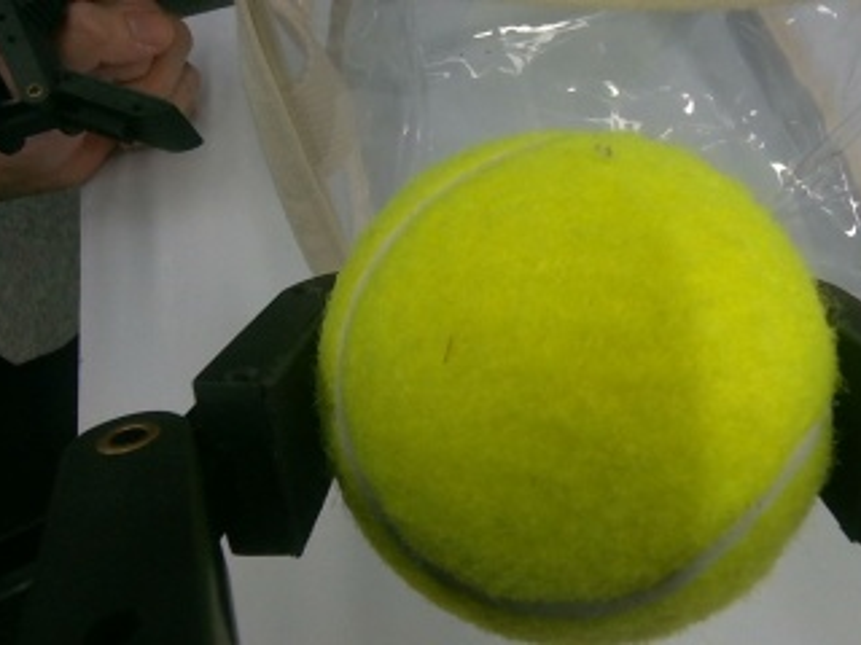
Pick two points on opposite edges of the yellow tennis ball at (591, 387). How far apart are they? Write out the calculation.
Real size ≈ 6.7 cm
Edges: (321, 387), (835, 387)
Size in pixels = 835 − 321 = 514 px
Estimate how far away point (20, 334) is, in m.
1.103
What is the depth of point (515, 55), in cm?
33.6
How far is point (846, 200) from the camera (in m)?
0.290
